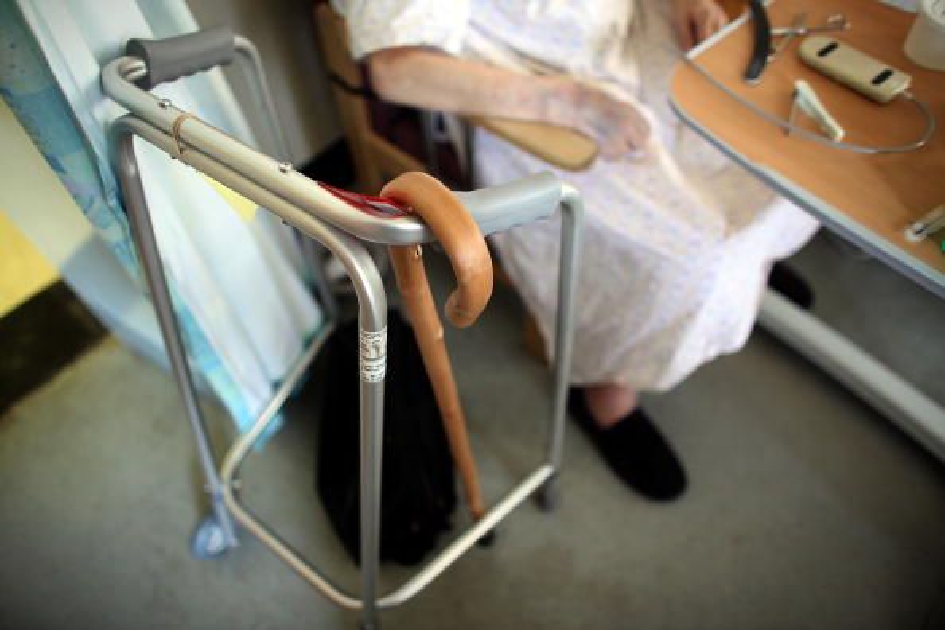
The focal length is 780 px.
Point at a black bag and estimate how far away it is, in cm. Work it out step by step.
Position in the image: (401, 447)
Endpoints: (357, 323), (404, 562)
Size in pixels = √((404 − 357)² + (562 − 323)²) = 244 px
Actual size ≈ 48.0 cm
Depth = focal length × actual size / size in pixels = 780 × 48.0 / 244 = 153.4 cm
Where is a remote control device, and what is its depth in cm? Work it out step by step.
Position in the image: (853, 69)
Endpoints: (801, 45), (902, 91)
Size in pixels = √((902 − 801)² + (91 − 45)²) = 111 px
Actual size ≈ 17.3 cm
Depth = focal length × actual size / size in pixels = 780 × 17.3 / 111 = 121.6 cm
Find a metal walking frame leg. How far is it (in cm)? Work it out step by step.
Position in the image: (172, 330)
Endpoints: (121, 139), (229, 546)
Size in pixels = √((229 − 121)² + (546 − 139)²) = 421 px
Actual size ≈ 64.0 cm
Depth = focal length × actual size / size in pixels = 780 × 64.0 / 421 = 118.6 cm
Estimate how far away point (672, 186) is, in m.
1.38
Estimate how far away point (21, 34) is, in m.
1.02
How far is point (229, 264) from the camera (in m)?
1.47
